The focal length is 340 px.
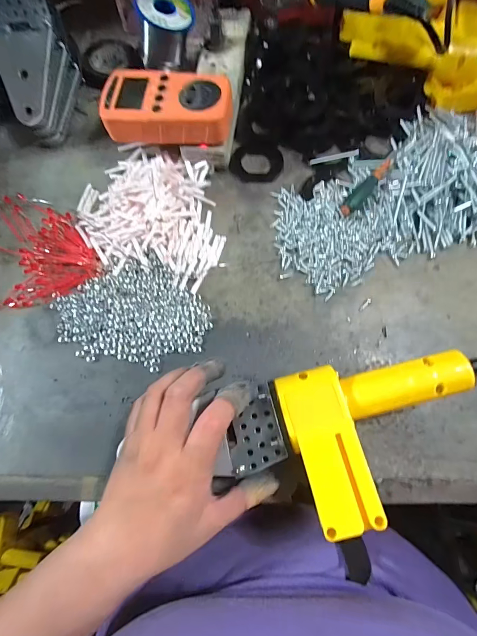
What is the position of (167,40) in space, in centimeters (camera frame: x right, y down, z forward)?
(-8.4, -32.8, 39.7)

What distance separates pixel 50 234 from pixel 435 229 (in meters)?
0.399

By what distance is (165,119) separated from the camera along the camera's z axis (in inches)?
12.88

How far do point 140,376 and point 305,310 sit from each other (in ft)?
0.554

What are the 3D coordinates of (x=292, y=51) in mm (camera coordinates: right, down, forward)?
(63, -315, 397)

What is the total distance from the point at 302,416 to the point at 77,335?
0.220 m

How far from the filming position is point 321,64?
0.390 metres

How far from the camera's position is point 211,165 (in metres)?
0.369

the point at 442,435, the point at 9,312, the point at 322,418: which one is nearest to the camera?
the point at 322,418

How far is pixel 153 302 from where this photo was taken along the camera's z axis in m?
0.326

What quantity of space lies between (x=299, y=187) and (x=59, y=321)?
0.935 feet

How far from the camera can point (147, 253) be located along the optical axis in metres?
0.339

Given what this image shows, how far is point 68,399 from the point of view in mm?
303

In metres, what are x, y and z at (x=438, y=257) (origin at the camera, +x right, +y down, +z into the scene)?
(0.206, -0.063, 0.345)

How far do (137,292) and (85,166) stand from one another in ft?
0.564

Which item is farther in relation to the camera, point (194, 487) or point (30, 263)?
point (30, 263)

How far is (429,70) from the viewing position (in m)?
0.389

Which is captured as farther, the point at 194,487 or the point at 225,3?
the point at 225,3

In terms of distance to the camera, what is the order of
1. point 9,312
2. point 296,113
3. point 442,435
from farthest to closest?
point 296,113, point 9,312, point 442,435

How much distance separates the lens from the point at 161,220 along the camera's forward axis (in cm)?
34.0

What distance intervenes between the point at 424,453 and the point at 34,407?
345mm

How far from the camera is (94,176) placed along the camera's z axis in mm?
375
